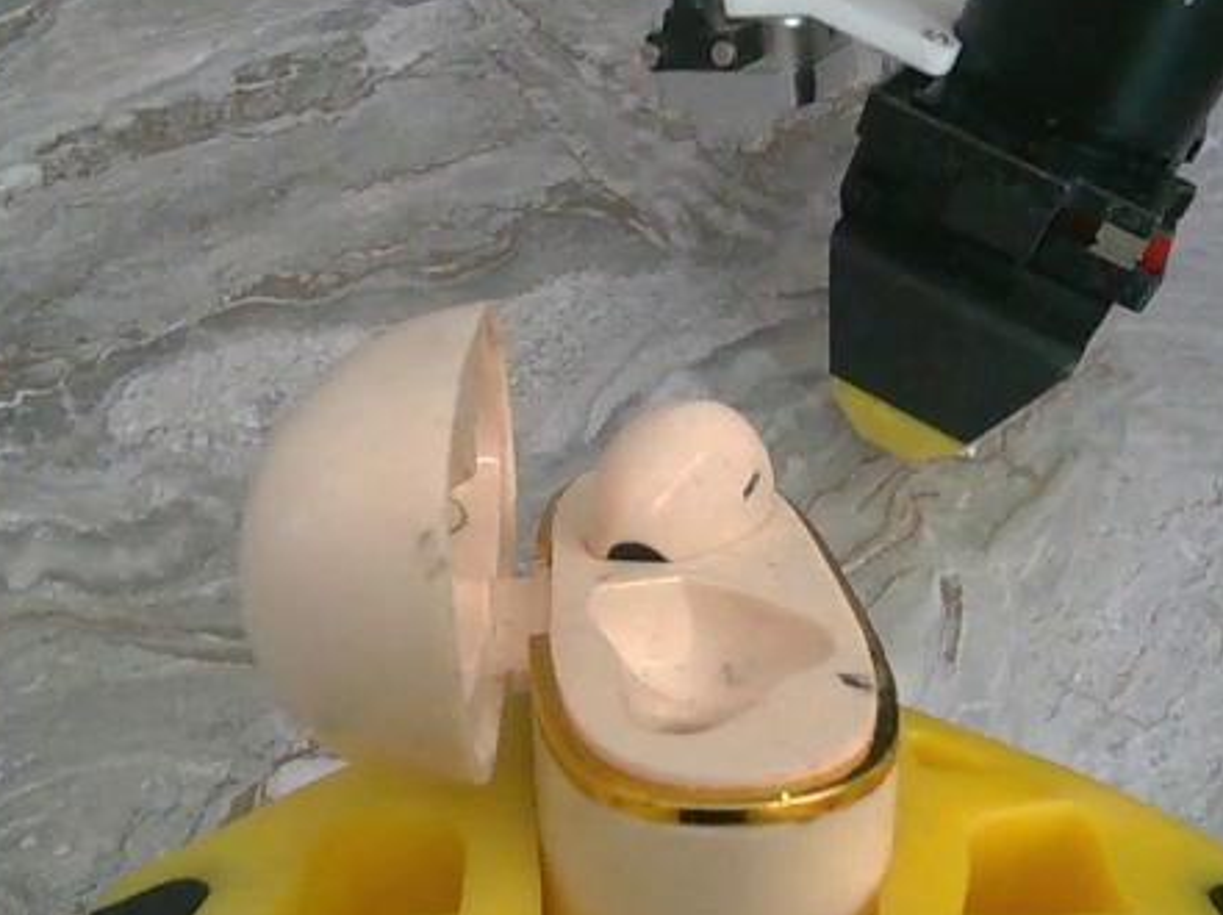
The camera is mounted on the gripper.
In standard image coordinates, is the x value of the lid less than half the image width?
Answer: yes
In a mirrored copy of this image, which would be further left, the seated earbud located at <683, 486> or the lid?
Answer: the seated earbud
